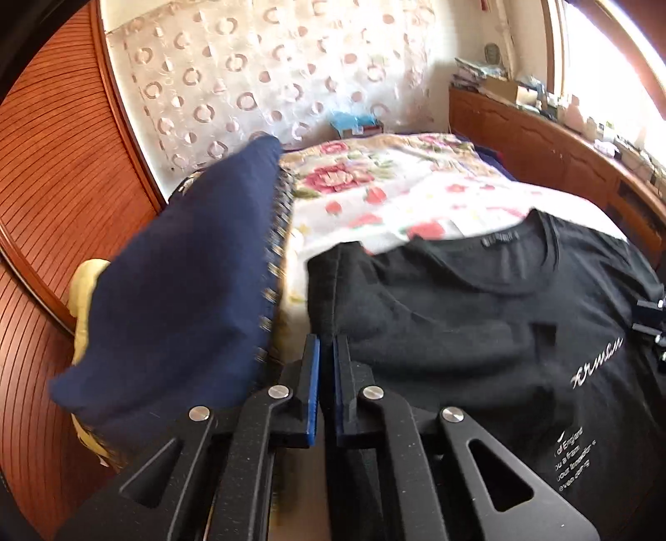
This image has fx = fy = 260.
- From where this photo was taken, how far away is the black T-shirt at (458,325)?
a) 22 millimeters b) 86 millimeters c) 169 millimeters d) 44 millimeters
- c
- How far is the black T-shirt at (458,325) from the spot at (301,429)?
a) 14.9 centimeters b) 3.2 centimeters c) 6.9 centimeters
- a
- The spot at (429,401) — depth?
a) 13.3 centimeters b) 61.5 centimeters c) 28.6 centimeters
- a
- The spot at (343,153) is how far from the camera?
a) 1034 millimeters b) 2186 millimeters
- a
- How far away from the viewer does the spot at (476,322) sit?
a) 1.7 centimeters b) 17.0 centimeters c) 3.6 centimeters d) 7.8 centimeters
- b
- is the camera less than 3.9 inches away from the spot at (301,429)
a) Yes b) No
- a
